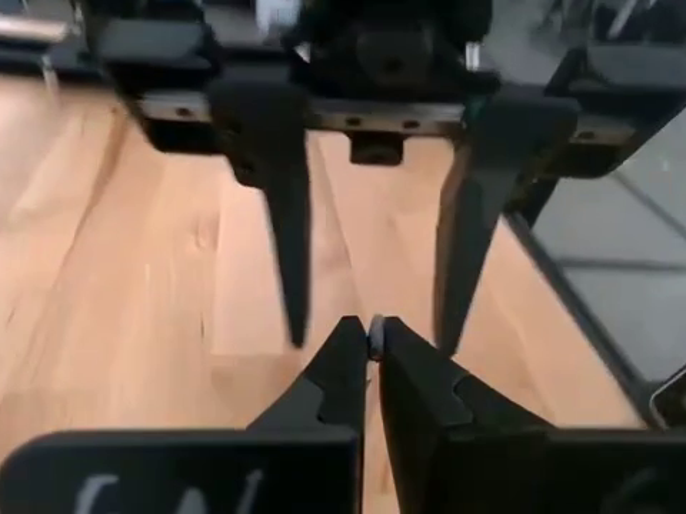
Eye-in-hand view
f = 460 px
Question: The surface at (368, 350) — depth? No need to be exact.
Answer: I'd say 89mm.

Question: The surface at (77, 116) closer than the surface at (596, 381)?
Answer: No.

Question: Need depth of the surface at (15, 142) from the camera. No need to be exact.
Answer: Maybe 372mm.

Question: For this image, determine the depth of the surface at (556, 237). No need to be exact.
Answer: That's 1936mm.

